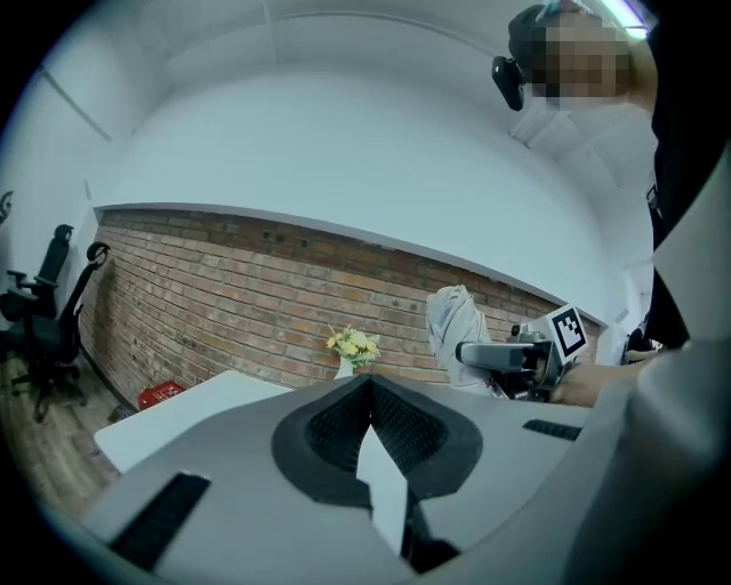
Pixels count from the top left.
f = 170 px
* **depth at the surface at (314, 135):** 621mm
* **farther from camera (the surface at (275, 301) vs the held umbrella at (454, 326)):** the surface at (275, 301)
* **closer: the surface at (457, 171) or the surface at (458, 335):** the surface at (458, 335)
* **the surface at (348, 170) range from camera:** 621mm
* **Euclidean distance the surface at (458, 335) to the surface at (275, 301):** 681mm
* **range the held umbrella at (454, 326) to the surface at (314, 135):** 949mm
